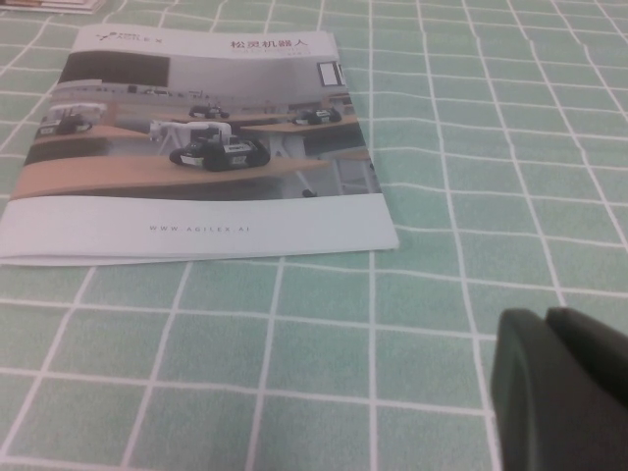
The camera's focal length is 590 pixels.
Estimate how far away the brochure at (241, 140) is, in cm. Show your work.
Actual span ≈ 20.8 cm
Endpoints: (31, 146), (363, 137)
Span in pixels = sqrt((363 - 31)^2 + (146 - 137)^2) = 332 px
Depth = focal length * actual span / span in pixels = 590 * 20.8 / 332 = 37.0 cm
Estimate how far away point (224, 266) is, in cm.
30.7
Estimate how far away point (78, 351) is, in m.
0.265
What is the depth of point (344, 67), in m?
0.478
